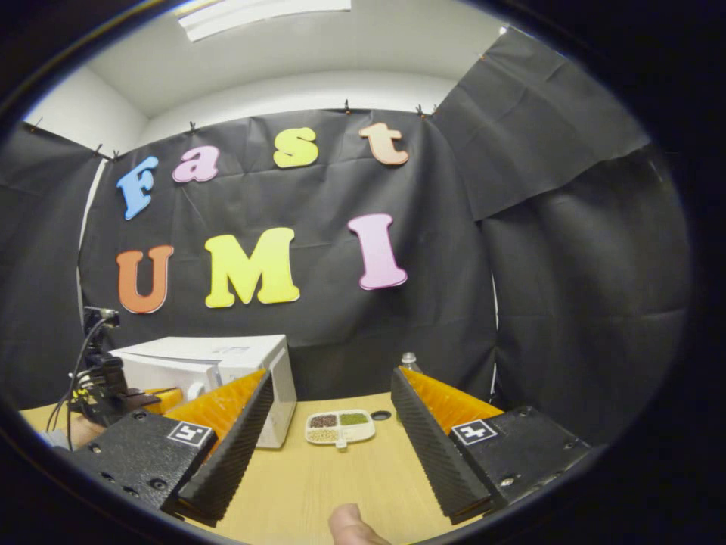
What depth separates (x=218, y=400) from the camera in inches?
3.46

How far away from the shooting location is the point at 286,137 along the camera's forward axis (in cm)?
89.1

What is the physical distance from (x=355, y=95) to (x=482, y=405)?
5.110ft

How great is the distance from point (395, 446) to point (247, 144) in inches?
51.50

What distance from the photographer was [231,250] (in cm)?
79.2

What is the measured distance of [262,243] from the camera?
820 mm

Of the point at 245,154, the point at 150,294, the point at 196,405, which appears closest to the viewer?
the point at 196,405

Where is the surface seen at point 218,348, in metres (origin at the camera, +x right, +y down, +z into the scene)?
(-0.350, 0.217, 0.494)

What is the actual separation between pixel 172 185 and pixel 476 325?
1472 mm

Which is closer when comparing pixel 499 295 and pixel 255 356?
pixel 255 356

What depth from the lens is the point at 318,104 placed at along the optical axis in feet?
3.210

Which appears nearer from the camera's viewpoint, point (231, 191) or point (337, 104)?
point (231, 191)

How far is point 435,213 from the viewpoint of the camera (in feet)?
3.068

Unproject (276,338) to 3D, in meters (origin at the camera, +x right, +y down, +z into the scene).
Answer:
(-0.236, 0.211, 0.619)

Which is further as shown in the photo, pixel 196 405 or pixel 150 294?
pixel 150 294

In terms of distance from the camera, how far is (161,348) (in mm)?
436

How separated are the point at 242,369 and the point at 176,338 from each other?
1.467 ft

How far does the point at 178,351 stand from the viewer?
0.430m

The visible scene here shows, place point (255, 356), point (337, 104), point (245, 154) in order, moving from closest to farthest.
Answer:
point (255, 356) → point (245, 154) → point (337, 104)

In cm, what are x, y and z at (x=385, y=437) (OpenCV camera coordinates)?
(7.1, 42.0, 42.6)

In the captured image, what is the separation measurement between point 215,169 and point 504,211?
119.5 centimetres

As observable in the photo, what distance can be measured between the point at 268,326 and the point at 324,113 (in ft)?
3.767

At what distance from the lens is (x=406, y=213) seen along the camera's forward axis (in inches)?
35.15
